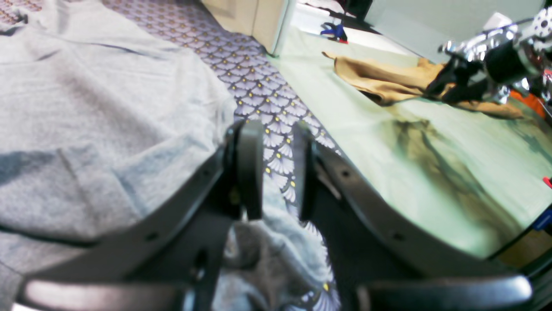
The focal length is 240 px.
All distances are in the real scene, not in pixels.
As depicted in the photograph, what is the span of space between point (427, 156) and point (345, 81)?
24.1 centimetres

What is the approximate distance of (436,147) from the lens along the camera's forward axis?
43.4 centimetres

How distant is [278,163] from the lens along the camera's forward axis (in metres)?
0.26

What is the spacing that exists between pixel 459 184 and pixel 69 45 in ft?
1.93

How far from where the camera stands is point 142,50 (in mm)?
351

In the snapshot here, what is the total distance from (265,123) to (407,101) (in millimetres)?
434

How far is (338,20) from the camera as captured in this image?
87.1 centimetres

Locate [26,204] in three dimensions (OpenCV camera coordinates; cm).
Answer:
(-16.8, 3.3, 15.6)

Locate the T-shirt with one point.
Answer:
(86, 108)

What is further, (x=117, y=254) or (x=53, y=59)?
(x=53, y=59)

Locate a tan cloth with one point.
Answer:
(388,81)

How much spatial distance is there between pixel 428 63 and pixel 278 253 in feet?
3.21

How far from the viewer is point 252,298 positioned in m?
0.16

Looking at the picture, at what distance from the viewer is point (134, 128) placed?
0.23m

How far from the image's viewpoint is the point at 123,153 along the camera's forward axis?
0.21 meters

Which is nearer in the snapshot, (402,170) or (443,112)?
(402,170)

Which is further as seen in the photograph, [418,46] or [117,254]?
[418,46]

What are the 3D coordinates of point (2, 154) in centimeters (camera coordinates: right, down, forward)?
(-20.3, -0.1, 17.1)

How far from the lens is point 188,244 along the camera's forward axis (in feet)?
0.22
